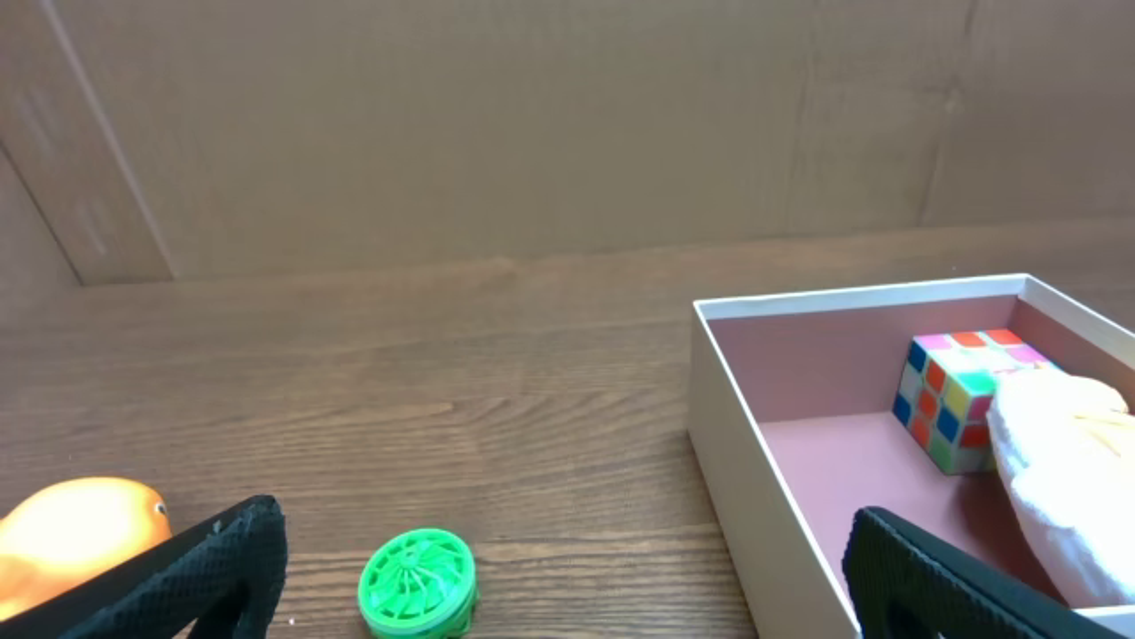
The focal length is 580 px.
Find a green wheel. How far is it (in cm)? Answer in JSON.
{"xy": [419, 574], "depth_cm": 25.5}
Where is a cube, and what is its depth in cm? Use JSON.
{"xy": [954, 364], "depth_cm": 30.7}
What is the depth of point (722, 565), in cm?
27.7
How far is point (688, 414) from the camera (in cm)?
35.1
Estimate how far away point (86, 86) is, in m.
0.517
